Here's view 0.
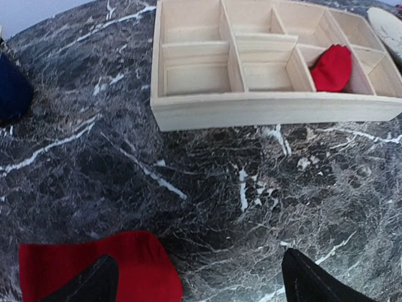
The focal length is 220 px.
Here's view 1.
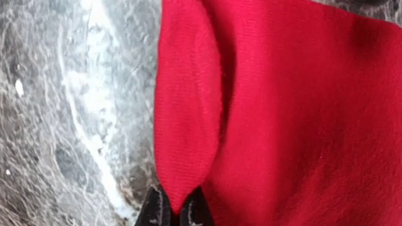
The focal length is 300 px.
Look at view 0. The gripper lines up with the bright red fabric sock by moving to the right.
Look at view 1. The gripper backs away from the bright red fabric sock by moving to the left.
